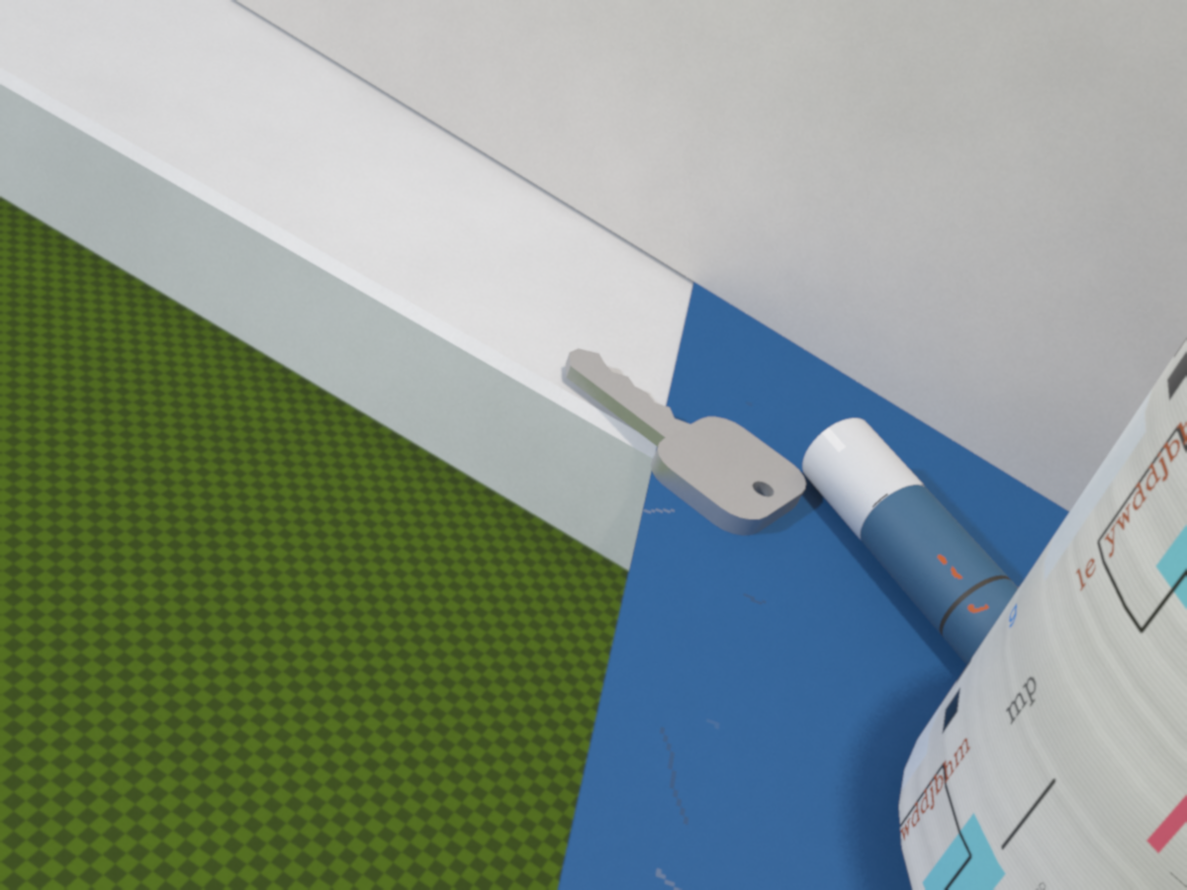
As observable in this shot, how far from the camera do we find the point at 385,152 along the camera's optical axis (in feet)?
1.013

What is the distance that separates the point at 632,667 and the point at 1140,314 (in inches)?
4.66

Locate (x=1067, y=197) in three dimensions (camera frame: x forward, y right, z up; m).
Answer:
(0.255, 0.085, 0.044)

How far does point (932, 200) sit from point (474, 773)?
2.817 ft

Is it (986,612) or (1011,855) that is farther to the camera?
(986,612)

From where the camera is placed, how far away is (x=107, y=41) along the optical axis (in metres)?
0.310

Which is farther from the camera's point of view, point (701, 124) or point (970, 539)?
point (701, 124)

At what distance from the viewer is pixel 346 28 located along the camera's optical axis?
1.078ft

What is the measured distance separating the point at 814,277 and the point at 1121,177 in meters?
0.063

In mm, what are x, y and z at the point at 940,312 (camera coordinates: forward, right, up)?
(277, 67, 26)

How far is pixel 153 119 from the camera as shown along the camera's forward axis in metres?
0.290

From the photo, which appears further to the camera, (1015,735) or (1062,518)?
(1062,518)

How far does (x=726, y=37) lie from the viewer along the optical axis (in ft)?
0.915

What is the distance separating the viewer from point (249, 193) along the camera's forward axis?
279mm

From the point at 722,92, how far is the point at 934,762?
0.490 feet

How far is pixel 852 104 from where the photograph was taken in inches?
10.64

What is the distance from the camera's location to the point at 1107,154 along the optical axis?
0.249 meters
